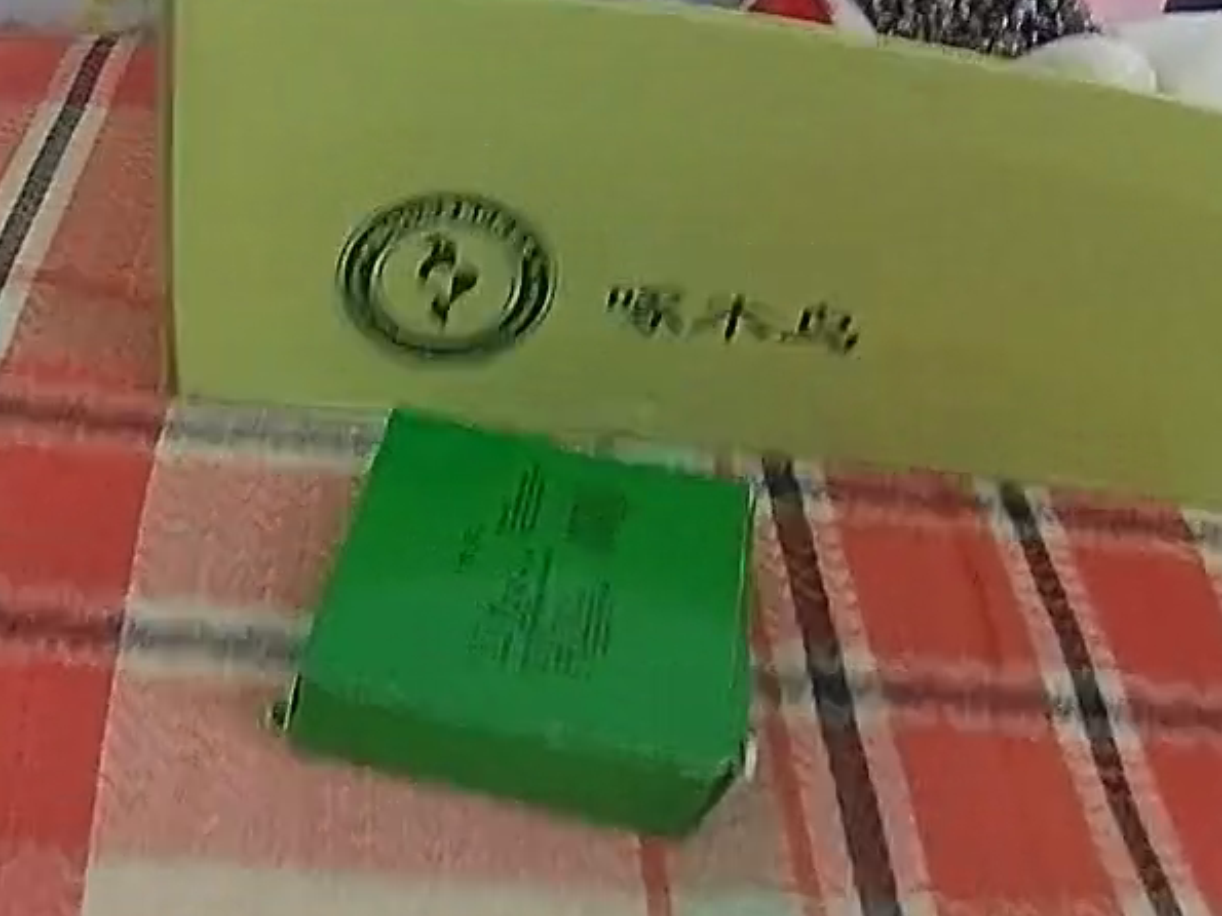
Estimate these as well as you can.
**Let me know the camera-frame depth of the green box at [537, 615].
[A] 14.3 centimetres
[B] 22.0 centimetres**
B

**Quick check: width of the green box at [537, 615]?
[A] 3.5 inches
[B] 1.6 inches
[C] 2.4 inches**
C

